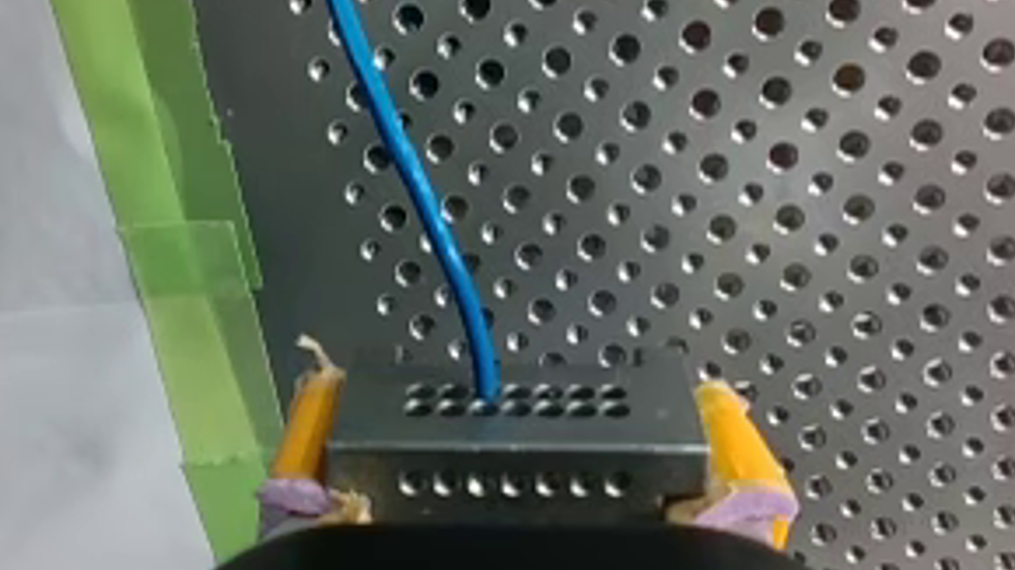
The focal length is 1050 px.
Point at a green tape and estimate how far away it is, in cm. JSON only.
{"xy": [120, 8], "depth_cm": 30.4}
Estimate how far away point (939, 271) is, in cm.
31.6
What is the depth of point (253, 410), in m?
0.357
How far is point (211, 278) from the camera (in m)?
0.338
